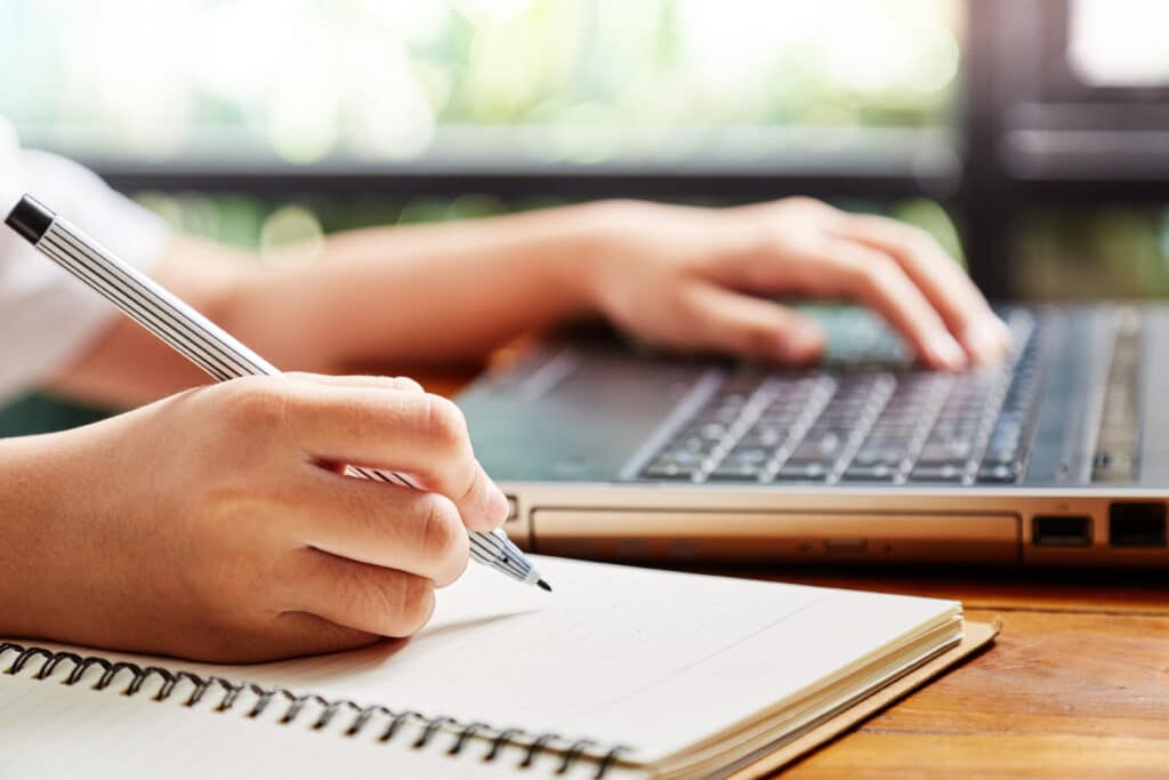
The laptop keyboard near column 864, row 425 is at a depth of 73 cm.
